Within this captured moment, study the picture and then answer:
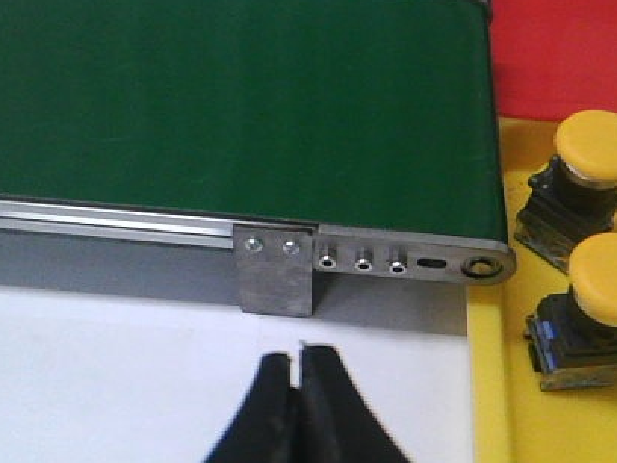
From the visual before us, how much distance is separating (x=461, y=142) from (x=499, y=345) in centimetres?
8.8

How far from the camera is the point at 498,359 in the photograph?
318mm

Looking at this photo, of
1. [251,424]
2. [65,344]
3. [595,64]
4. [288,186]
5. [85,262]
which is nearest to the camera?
[251,424]

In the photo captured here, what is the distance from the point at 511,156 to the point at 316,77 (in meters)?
0.123

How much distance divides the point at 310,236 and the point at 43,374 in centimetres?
14.0

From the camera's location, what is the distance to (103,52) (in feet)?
1.156

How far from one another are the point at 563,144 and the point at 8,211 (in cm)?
23.3

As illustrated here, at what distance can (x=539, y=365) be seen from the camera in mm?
336

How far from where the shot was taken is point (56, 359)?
34.1 cm

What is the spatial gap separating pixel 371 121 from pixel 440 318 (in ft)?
0.327

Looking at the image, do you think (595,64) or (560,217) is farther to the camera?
(595,64)

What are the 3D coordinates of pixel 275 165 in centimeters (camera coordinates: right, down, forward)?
(-1.4, -2.8, 31.5)

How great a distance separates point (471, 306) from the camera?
332 mm

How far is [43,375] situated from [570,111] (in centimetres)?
29.3

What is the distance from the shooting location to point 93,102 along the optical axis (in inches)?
13.14

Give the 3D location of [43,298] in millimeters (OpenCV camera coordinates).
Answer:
(-128, 32, 359)

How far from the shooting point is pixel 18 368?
33.8 cm

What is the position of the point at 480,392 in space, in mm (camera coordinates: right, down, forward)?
(70, 66, 311)

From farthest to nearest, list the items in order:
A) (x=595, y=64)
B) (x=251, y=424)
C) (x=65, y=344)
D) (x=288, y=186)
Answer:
(x=595, y=64) → (x=65, y=344) → (x=288, y=186) → (x=251, y=424)

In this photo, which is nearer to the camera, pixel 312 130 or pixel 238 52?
pixel 312 130

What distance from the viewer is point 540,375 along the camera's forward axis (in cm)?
33.7

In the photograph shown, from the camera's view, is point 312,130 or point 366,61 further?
point 366,61

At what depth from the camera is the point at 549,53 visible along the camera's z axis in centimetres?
46.2
